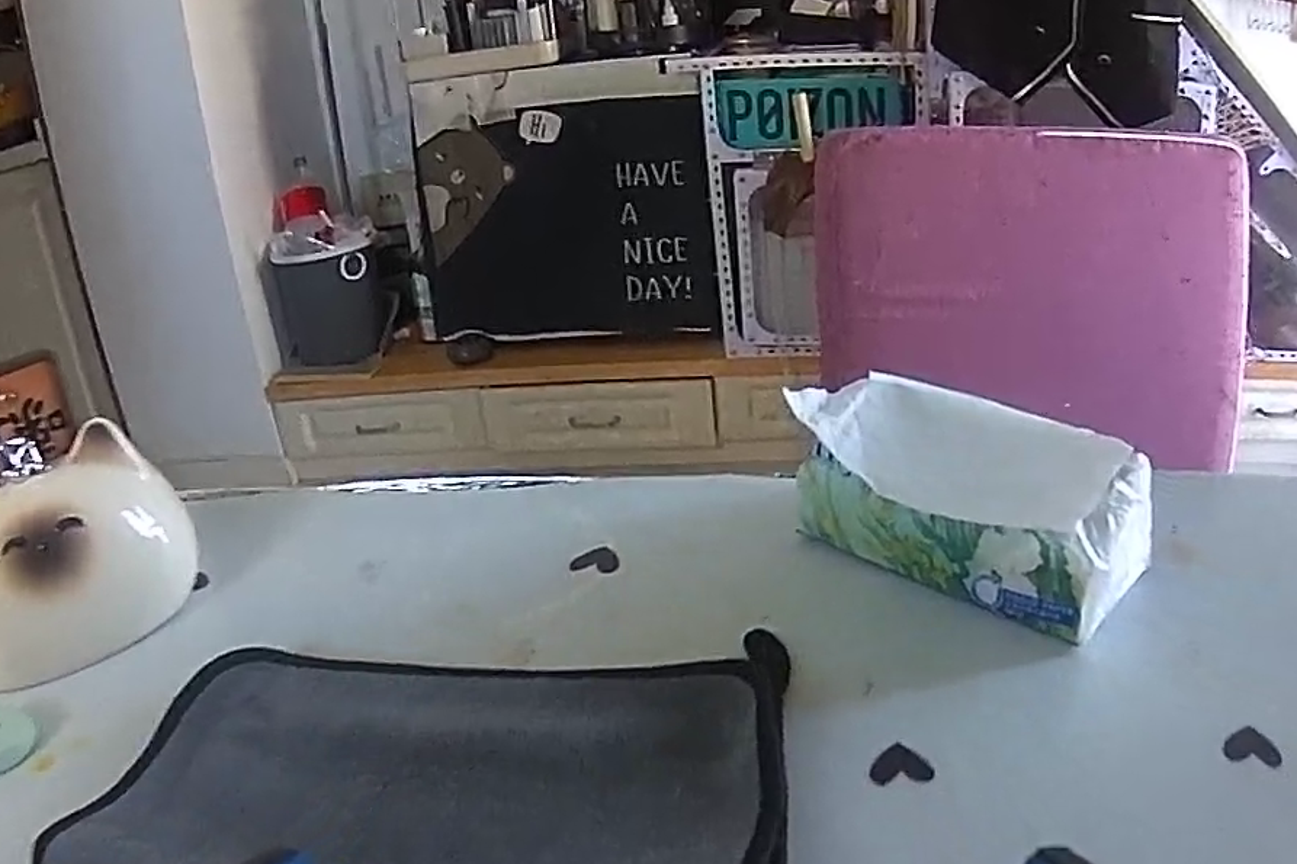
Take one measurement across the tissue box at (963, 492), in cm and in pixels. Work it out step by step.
Physical size ≈ 9.7 cm
Endpoints: (934, 588), (991, 402)
Apparent size = sqrt((991 - 934)^2 + (588 - 402)^2) = 195 px
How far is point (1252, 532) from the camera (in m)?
0.56
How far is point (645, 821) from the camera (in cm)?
41.2
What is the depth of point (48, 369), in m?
0.55
